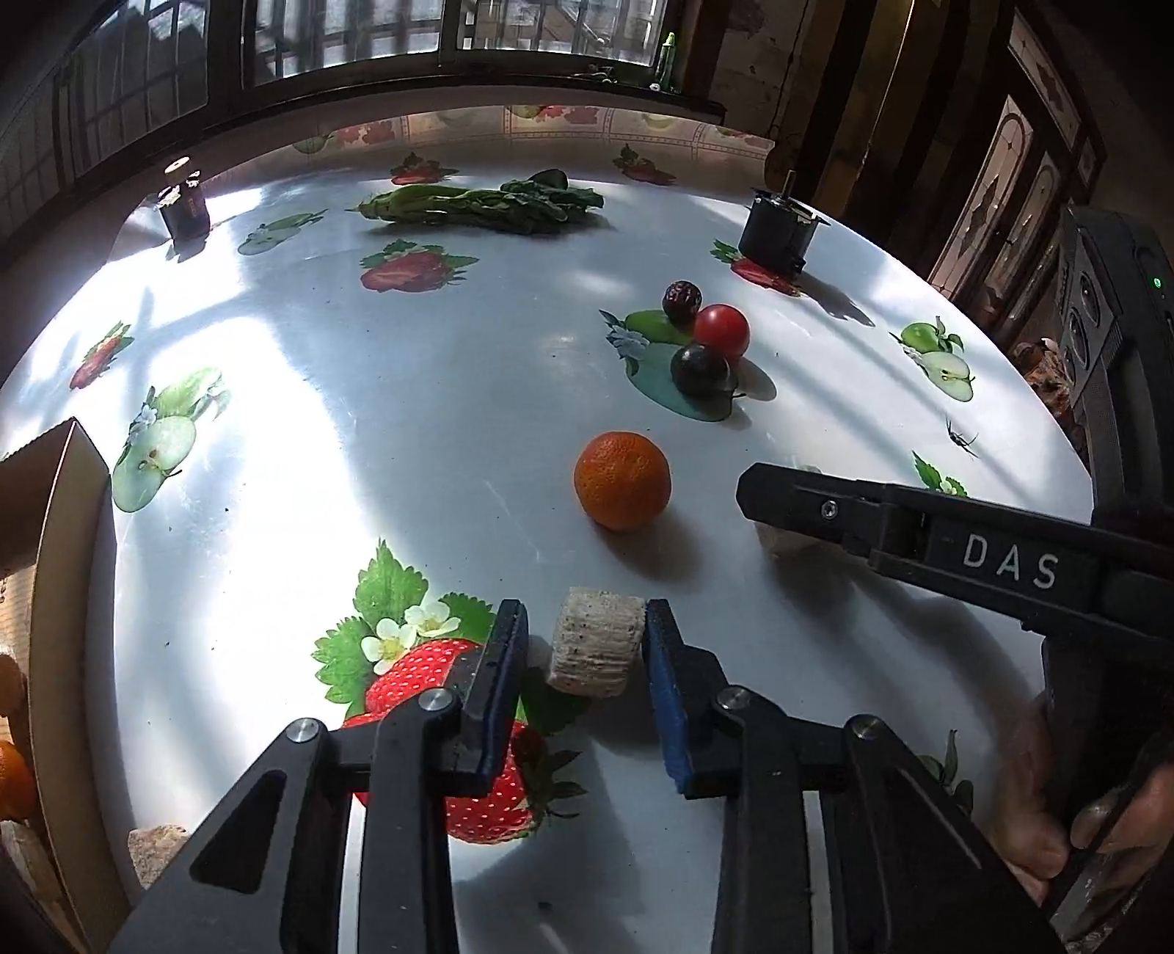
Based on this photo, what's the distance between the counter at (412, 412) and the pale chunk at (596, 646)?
Approx. 11.9cm
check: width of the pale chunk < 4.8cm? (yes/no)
Yes
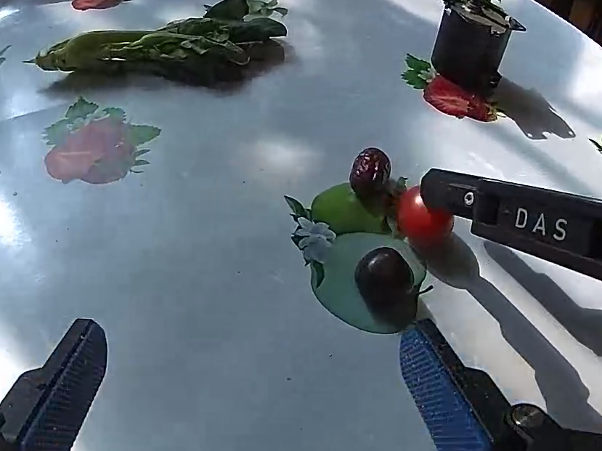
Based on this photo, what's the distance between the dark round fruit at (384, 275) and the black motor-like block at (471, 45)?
Approx. 21.2cm
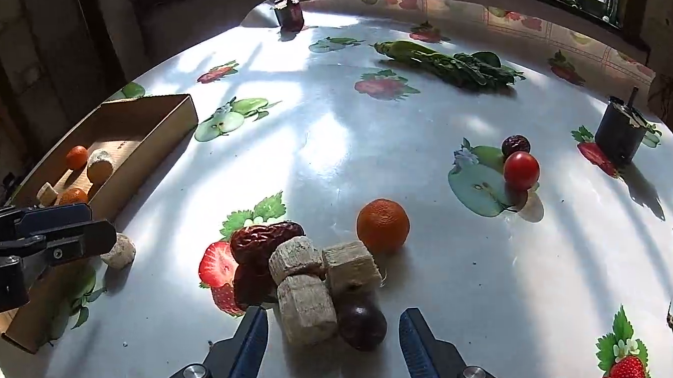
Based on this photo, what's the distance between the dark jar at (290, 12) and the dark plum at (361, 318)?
Approx. 63.0cm
